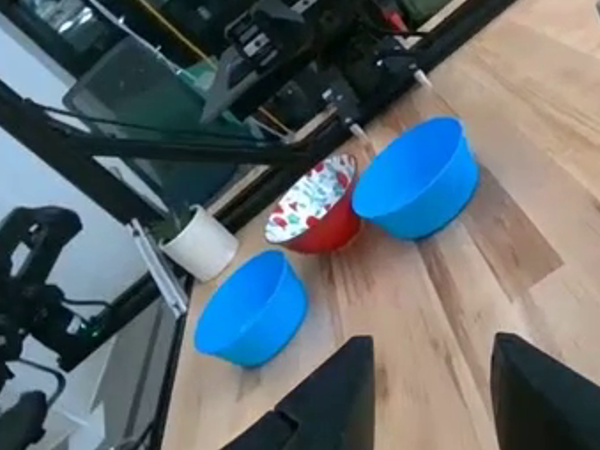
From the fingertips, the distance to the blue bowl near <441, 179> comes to 36 centimetres.
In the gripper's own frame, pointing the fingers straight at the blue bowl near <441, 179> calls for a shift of 4 centimetres to the right and 5 centimetres down.
